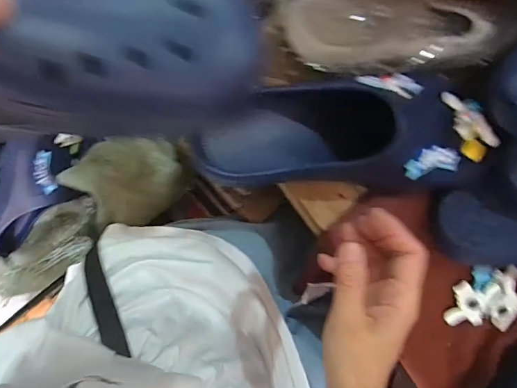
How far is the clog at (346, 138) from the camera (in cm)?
38.8
